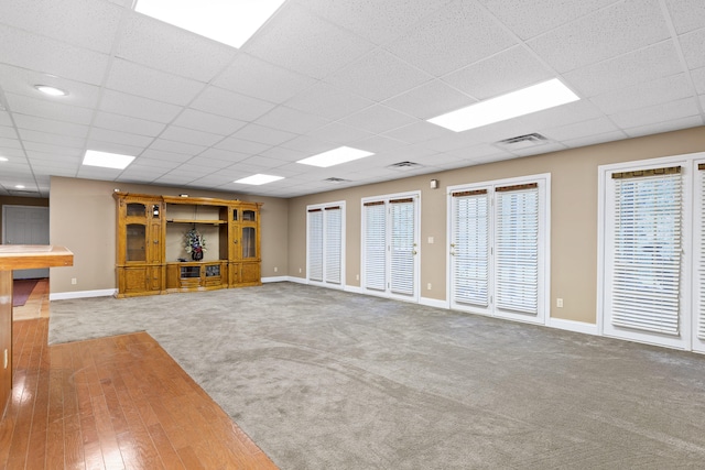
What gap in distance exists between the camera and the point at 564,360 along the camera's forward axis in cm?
347

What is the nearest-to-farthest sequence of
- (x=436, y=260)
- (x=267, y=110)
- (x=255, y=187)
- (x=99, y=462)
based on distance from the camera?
(x=99, y=462) → (x=267, y=110) → (x=436, y=260) → (x=255, y=187)

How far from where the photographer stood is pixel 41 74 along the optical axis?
2.61 metres

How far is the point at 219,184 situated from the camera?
7.71m

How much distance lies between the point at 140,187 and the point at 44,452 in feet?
22.4

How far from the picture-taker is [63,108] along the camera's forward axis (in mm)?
3291

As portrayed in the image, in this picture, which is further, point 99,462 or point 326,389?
point 326,389

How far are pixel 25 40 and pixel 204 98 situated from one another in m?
1.16

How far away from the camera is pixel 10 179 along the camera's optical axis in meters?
7.35

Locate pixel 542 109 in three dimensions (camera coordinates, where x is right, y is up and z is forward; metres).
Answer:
(1.79, 1.18, 3.31)

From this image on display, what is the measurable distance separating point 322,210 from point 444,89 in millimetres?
6148

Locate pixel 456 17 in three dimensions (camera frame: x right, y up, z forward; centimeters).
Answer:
(58, 121, 196)

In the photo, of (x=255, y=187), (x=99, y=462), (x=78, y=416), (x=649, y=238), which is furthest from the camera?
(x=255, y=187)

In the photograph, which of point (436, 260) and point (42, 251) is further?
point (436, 260)

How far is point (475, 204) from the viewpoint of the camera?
18.8 feet

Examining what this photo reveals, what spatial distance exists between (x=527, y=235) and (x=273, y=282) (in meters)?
6.59

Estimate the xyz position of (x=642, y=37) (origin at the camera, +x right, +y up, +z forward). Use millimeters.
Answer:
(1765, 1199, 2141)

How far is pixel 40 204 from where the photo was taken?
34.5ft

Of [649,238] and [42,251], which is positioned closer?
[42,251]

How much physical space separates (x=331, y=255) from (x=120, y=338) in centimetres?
498

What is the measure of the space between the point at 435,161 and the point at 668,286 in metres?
3.19

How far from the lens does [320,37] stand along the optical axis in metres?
2.16

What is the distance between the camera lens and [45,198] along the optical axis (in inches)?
415
